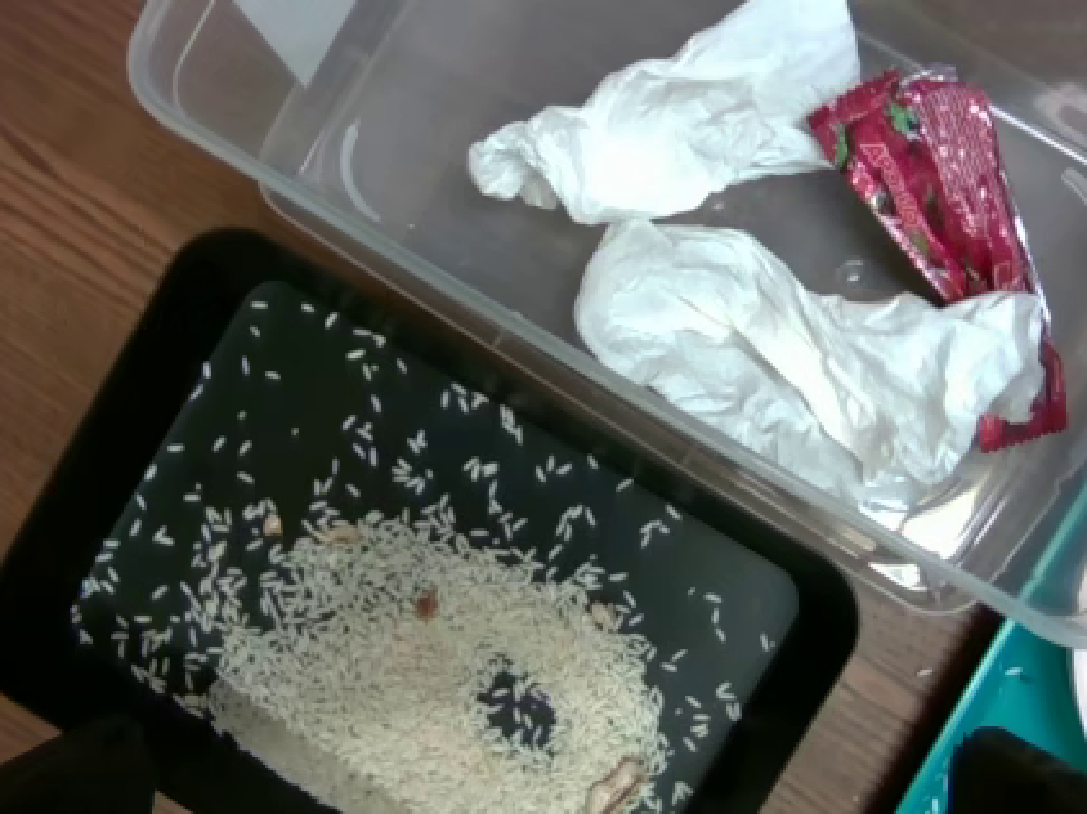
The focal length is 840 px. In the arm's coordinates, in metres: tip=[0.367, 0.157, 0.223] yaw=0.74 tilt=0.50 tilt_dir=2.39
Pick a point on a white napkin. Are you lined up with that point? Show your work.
White napkin: at (686, 127)
Spot straight below the gripper: (578, 579)
Error right in the picture ≈ 0.037 m
Error up in the picture ≈ 0.160 m
Picture right, in the arm's axes = (cos(yaw), sin(yaw)) = (cos(0.74), sin(0.74)) = (0.738, 0.674)
Picture up, in the arm's axes = (-sin(yaw), cos(yaw)) = (-0.674, 0.738)
Move = error right · picture right + error up · picture up = 0.037 · (0.738, 0.674) + 0.160 · (-0.674, 0.738) = (-0.081, 0.143) m
Goal = tip + move = (0.367, 0.157) + (-0.081, 0.143) = (0.286, 0.300) m
Length of the move = √((-0.081)² + 0.143²) = 0.164 m
Lined up (within 0.02 m)? 0.164 ≥ 0.02, so no
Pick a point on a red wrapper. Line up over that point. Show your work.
Red wrapper: at (907, 132)
Spot straight below the gripper: (578, 579)
Error right in the picture ≈ 0.110 m
Error up in the picture ≈ 0.155 m
Picture right, in the arm's axes = (cos(yaw), sin(yaw)) = (cos(0.74), sin(0.74)) = (0.738, 0.674)
Picture up, in the arm's axes = (-sin(yaw), cos(yaw)) = (-0.674, 0.738)
Move = error right · picture right + error up · picture up = 0.110 · (0.738, 0.674) + 0.155 · (-0.674, 0.738) = (-0.023, 0.189) m
Goal = tip + move = (0.367, 0.157) + (-0.023, 0.189) = (0.344, 0.346) m
Length of the move = √((-0.023)² + 0.189²) = 0.190 m
Lined up to begin with (within 0.02 m)? 0.190 ≥ 0.02, so no
